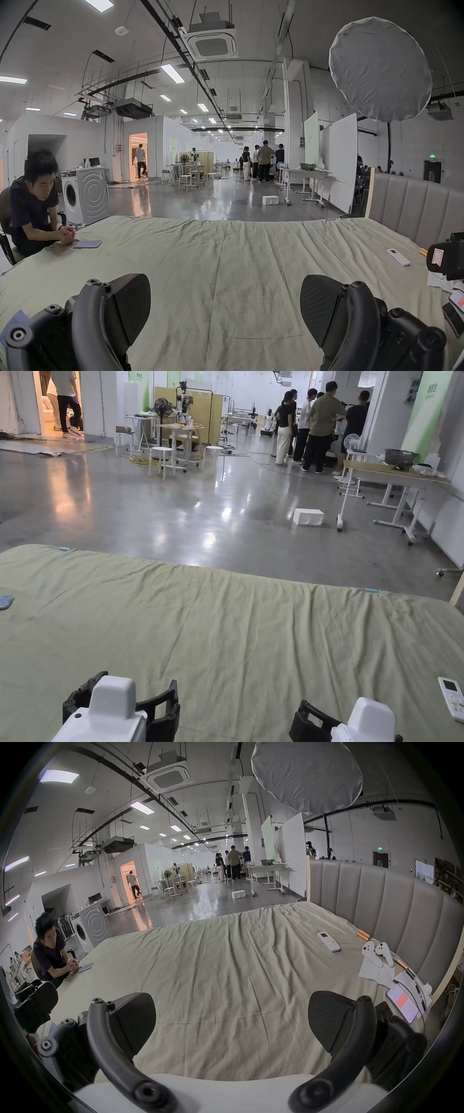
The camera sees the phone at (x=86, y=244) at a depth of 0.59 metres.
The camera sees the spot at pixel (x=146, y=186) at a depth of 5.77 metres.
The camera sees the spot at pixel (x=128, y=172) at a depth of 6.66 metres.
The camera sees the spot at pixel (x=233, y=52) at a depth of 2.88 metres.
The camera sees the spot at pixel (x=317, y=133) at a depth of 3.67 metres.
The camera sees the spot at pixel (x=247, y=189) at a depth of 5.29 metres.
